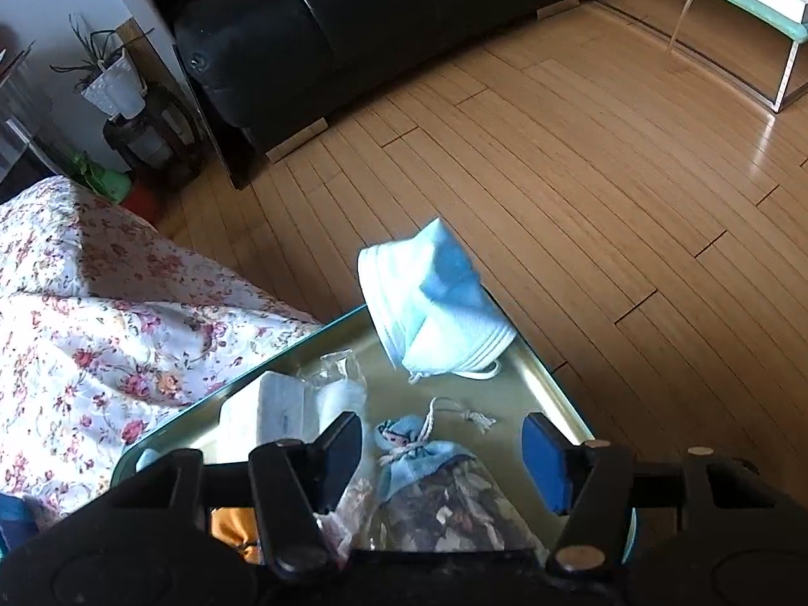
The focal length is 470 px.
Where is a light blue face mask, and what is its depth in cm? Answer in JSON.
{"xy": [433, 302], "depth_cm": 23.2}
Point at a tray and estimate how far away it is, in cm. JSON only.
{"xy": [534, 391], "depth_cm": 27.3}
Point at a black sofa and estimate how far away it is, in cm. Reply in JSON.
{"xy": [369, 4], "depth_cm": 81.6}
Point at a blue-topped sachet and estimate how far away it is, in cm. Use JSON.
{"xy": [433, 480], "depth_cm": 22.2}
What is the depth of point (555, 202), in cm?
81.0
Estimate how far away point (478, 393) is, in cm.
28.0
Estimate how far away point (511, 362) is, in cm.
28.3
